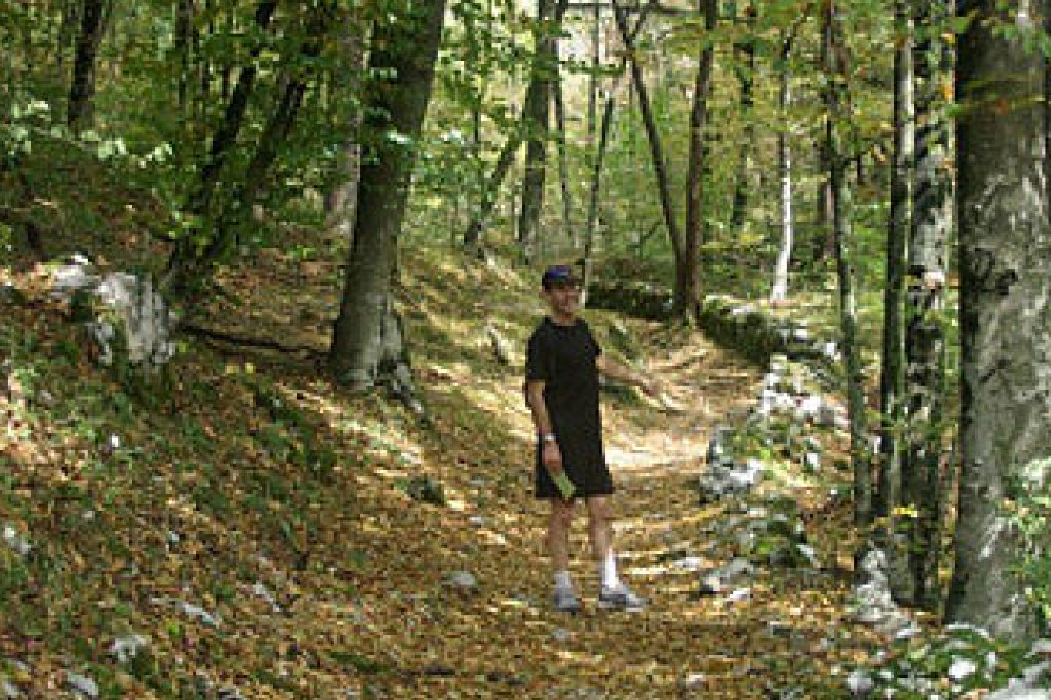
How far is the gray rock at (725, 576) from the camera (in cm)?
736.3
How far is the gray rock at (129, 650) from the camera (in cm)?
421.9
